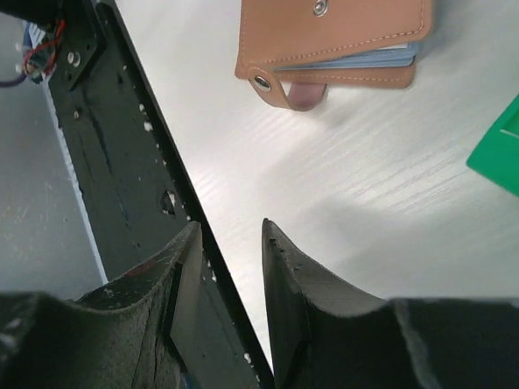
distance, fingertips to the card holder @ 307,18 ... 11.0 centimeters
tool tip to the green tray @ 496,157 ... 9.9 centimeters
